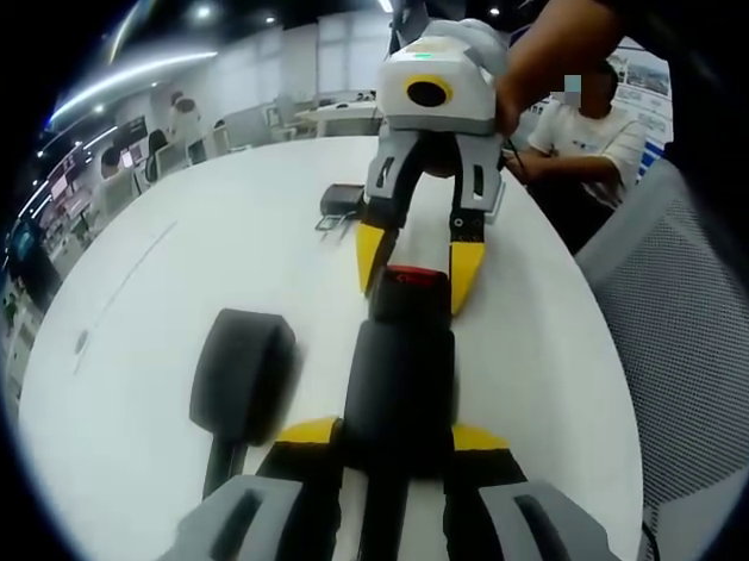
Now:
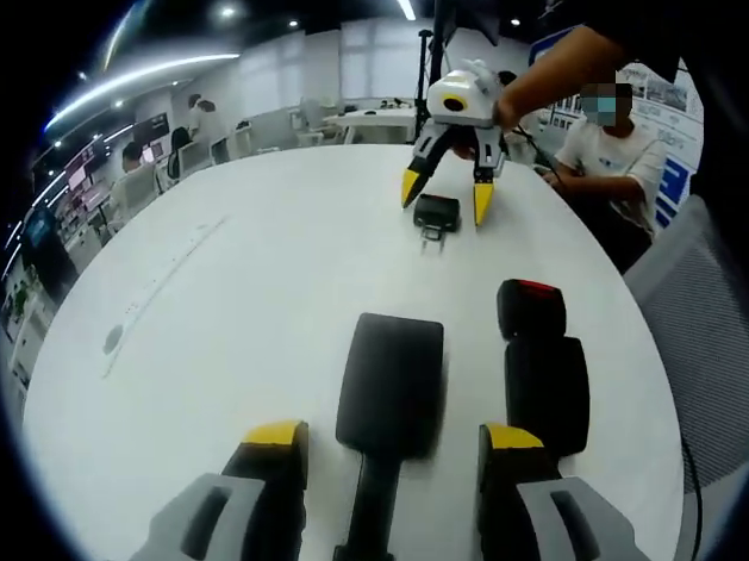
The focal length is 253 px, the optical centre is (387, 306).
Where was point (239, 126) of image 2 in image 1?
[217, 125]
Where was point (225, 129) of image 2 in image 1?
[201, 129]
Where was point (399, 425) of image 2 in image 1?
[229, 402]
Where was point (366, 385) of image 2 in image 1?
[210, 364]
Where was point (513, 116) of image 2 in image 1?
moved
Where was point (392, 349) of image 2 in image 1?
[235, 333]
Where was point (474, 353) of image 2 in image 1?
[340, 339]
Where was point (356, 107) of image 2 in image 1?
[332, 101]
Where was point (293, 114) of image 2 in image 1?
[270, 110]
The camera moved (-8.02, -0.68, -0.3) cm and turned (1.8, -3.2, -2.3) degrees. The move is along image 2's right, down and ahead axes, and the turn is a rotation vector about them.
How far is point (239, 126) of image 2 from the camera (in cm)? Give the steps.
Same point in image 1: (217, 125)
Lens distortion: too large to triangulate
Depth by eye ≈ 263.3 cm
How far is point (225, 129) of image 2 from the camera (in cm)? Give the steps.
Same point in image 1: (201, 129)
Lens distortion: too large to triangulate
Depth by eye ≈ 262.3 cm
